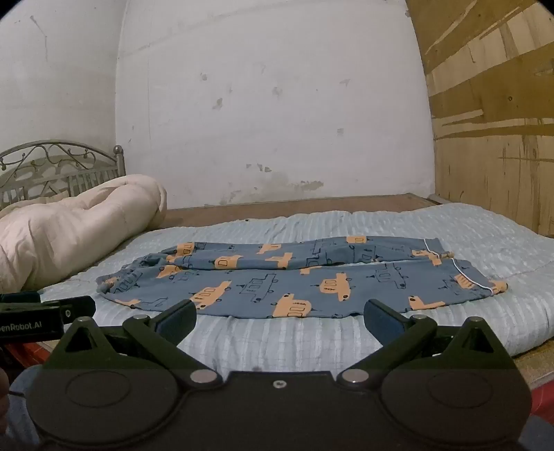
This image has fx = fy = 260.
Need depth of the pants seen at (294,278) from the camera. In m, please. Just the number.
0.41
What's the straight distance from pixel (200,191) over to the pants seen at (294,278), in m? Just the number.
1.55
Tell me how far into the scene pixel (176,201) sits, measured from the camera. In m, please. Just the number.
1.84
I'm wondering how far pixel (424,67) is from pixel (145,58). In m, please. Just the number.
2.13
Measure the straight-line distance from pixel (309,118) to pixel (307,178). In m, please. Just the number.
0.40
What is the true 3D distance from pixel (361,119) to pixel (176,201), in m? Just the number.
1.43
Depth estimate for pixel (361,119), please. In m, please. Just the number.
1.45
When you look at this picture and think about how far things are from the camera, which would you say is nearer, pixel (145,58) or pixel (424,67)?
pixel (424,67)
